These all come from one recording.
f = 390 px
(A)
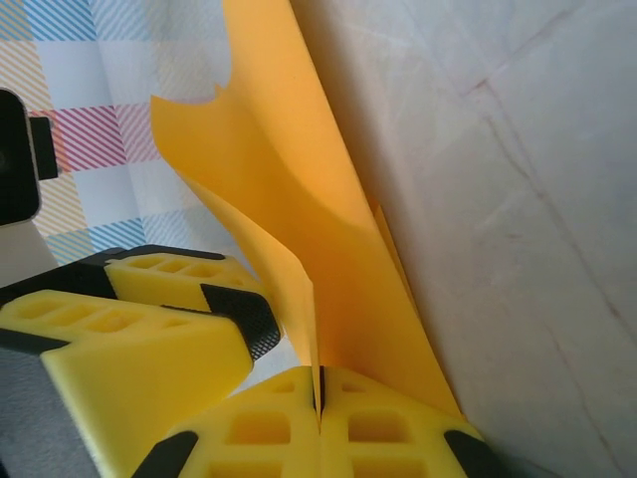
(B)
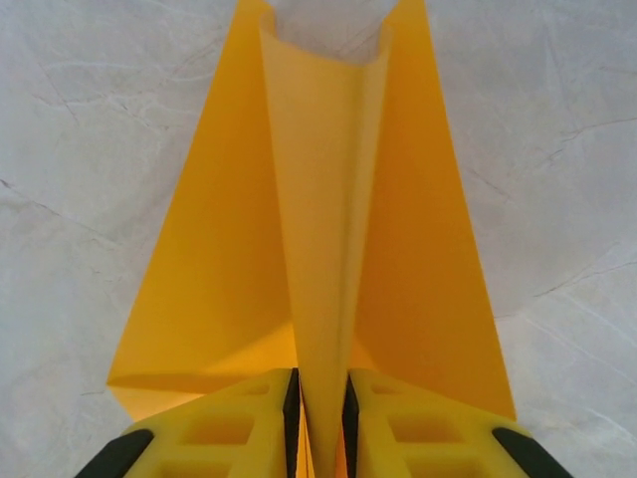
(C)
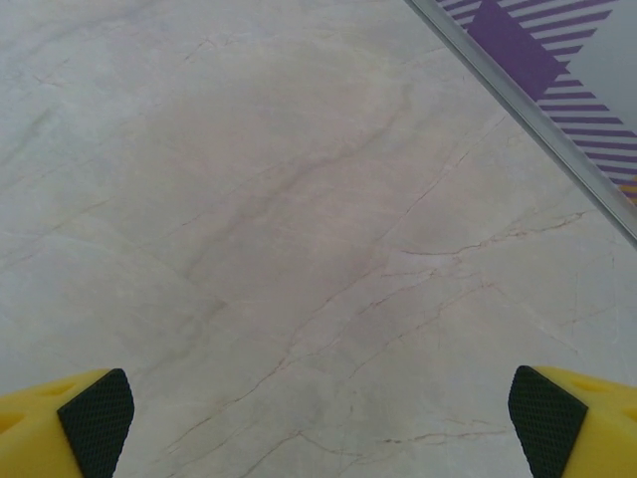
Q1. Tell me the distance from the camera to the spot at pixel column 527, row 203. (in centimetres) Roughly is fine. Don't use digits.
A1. twenty-one centimetres

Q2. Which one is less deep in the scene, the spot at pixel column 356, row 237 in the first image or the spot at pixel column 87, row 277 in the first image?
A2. the spot at pixel column 356, row 237 in the first image

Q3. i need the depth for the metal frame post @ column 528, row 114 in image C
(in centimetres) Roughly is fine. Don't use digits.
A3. twenty-five centimetres

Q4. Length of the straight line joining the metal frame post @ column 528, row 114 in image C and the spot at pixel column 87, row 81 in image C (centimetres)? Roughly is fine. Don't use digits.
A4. twenty-seven centimetres

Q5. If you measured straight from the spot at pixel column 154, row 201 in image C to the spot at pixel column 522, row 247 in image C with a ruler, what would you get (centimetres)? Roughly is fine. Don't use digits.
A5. nineteen centimetres

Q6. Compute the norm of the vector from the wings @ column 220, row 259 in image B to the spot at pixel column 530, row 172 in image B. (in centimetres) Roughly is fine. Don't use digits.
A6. nine centimetres

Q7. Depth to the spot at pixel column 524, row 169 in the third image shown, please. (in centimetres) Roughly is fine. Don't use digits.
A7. twenty-two centimetres

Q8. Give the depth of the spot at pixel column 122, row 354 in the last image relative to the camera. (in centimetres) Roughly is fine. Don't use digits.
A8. seventeen centimetres

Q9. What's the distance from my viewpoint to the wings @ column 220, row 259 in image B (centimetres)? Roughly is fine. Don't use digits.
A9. eleven centimetres

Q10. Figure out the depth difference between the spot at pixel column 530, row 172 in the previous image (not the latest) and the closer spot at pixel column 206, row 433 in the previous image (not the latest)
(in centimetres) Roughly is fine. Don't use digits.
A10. four centimetres

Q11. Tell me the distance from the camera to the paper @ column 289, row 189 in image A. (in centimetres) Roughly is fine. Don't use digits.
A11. nine centimetres

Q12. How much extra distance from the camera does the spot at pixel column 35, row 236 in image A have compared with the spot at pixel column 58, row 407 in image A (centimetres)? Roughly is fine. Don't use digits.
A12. seven centimetres

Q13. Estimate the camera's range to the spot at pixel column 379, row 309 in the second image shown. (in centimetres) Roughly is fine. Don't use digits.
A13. eleven centimetres

